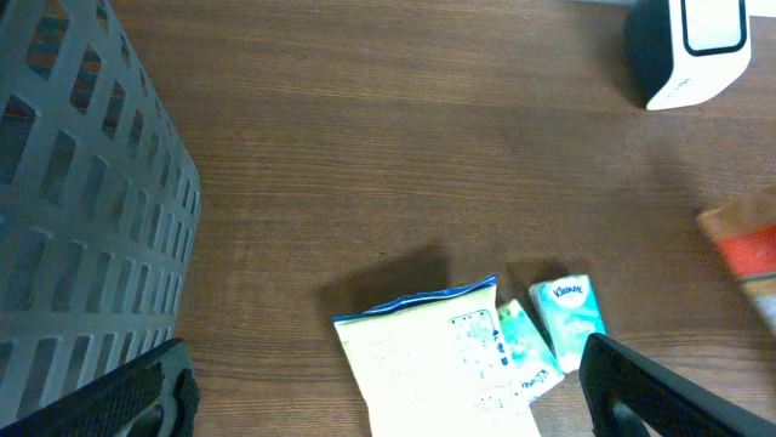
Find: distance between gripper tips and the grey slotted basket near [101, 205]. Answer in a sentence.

From the fingertips, the distance to the grey slotted basket near [101, 205] comes to 17 centimetres.

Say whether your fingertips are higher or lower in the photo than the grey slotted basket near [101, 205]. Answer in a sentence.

The fingertips are lower in the photo.

